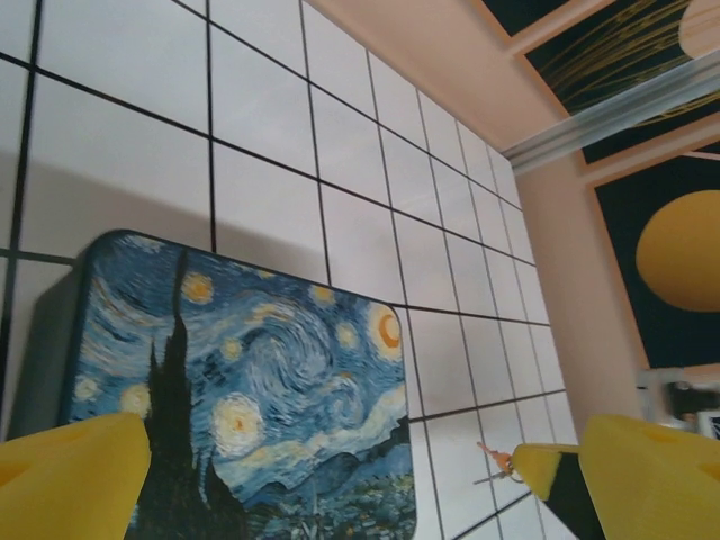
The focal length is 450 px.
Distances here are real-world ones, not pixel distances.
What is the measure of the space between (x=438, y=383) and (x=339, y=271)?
0.152m

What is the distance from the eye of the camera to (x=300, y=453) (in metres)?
0.188

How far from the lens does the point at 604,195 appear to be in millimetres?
734

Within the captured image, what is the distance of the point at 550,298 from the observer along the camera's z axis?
0.736m

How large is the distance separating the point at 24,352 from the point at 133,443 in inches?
5.37

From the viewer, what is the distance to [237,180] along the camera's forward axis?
0.304 metres

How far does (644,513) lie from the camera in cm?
7.5

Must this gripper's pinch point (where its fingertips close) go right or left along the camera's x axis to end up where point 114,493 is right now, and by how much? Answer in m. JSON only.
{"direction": "left", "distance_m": 0.047}

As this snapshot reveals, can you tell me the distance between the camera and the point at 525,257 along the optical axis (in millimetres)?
712

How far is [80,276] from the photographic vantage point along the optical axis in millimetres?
145

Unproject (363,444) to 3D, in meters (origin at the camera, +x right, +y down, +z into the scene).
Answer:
(0.003, 0.084, 0.217)

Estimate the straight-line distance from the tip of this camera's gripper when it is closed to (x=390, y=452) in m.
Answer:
0.150

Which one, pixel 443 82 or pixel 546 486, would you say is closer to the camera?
pixel 546 486

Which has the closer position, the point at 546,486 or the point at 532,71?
the point at 546,486

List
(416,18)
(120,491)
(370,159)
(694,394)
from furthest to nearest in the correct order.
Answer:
(416,18)
(370,159)
(694,394)
(120,491)

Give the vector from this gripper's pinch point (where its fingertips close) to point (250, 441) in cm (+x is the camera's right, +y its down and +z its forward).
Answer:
(-4.3, 3.1, 7.8)

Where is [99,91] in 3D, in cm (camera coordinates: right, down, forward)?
(-14.4, -10.1, 24.6)

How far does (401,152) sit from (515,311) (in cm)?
28.1

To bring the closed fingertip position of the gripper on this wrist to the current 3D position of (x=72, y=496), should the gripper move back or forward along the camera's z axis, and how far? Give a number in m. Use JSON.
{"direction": "back", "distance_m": 0.022}

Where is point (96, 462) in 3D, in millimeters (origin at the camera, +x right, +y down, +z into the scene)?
(-46, 33, 77)

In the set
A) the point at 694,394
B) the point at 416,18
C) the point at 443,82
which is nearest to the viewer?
the point at 694,394

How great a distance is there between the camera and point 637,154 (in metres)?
0.711

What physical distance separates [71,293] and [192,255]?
43mm

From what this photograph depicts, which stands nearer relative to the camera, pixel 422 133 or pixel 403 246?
pixel 403 246

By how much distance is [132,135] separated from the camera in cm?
25.3

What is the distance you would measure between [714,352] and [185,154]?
0.715 m

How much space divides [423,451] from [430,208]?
261mm
